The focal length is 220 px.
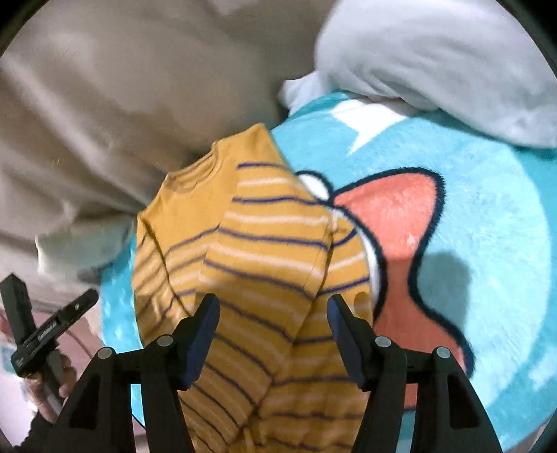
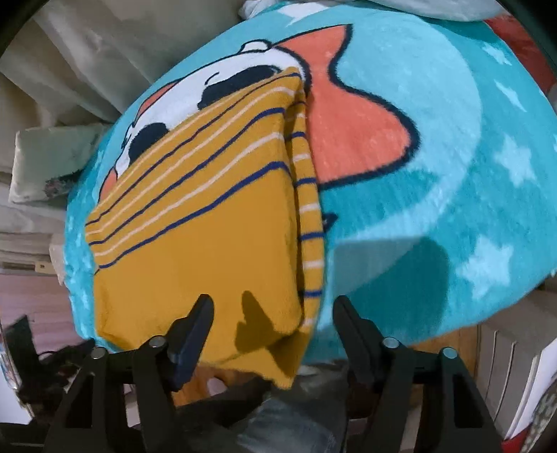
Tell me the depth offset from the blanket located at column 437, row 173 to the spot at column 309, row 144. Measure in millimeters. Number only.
44
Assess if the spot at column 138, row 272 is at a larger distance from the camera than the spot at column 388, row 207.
Yes
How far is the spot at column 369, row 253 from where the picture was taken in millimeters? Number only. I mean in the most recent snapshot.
139
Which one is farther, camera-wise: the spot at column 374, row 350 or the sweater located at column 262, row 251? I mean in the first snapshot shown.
sweater located at column 262, row 251
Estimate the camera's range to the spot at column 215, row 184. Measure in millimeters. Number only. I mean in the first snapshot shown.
299
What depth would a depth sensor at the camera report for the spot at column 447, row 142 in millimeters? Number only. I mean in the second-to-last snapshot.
148
